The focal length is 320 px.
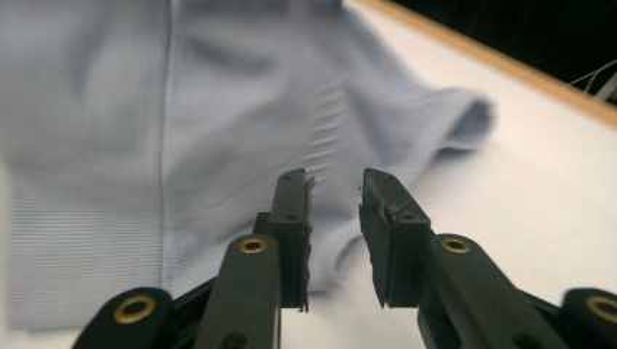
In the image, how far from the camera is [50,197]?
6.07 inches

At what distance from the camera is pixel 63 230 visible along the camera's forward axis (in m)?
0.145

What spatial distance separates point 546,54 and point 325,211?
1.972 meters

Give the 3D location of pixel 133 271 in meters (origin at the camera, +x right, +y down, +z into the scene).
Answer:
(-0.081, 0.045, 0.147)

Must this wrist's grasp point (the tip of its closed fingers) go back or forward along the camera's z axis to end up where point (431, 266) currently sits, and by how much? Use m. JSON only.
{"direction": "back", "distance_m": 0.044}

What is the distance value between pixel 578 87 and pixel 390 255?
1838 mm

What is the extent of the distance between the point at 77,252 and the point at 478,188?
23.7 cm

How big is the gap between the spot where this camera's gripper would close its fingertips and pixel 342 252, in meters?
0.066

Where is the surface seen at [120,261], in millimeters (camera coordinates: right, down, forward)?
(-88, 40, 147)

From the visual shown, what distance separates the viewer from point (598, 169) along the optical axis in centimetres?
24.7

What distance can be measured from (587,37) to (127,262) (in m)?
2.007

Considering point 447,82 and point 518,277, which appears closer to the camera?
point 518,277

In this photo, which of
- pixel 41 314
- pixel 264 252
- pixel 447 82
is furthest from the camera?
pixel 447 82

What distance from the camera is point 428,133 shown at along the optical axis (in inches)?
8.95

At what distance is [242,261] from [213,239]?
113mm

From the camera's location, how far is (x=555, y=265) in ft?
0.596

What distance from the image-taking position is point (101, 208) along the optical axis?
0.160 meters

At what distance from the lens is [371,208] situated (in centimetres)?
9.3

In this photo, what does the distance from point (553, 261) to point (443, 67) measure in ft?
0.747

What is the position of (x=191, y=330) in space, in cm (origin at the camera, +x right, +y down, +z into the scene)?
(-2.2, 3.0, 6.0)

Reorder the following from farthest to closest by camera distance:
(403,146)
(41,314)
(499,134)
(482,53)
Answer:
(482,53), (499,134), (403,146), (41,314)

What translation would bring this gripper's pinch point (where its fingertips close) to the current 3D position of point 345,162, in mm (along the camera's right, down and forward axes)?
(16, -17, 91)

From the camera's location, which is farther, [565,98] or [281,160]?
[565,98]

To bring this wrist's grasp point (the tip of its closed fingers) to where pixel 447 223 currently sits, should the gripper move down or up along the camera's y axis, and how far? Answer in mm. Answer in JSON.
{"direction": "down", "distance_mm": 21}

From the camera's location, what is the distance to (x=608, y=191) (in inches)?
9.07

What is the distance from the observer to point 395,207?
0.265ft
